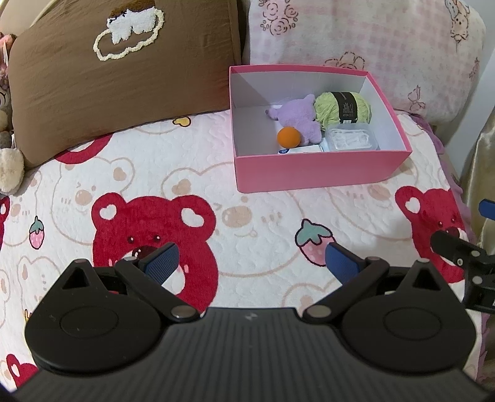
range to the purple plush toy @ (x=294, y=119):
16.3 inches
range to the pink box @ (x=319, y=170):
13.1 inches
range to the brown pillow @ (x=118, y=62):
12.7 inches
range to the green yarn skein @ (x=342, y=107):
15.2 inches
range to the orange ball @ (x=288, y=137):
15.3 inches
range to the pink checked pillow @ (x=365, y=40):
13.2 inches
